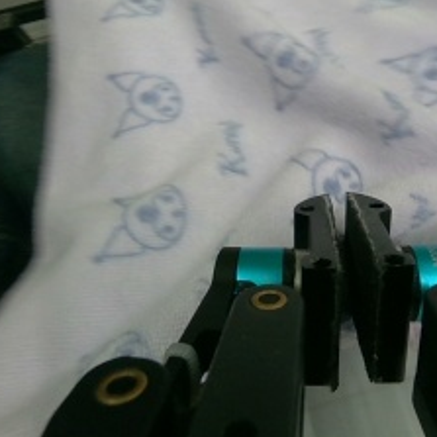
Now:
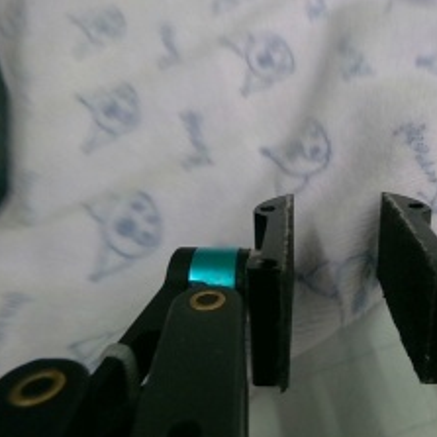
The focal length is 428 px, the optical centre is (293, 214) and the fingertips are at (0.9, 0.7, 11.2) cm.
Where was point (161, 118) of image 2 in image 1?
[200, 115]
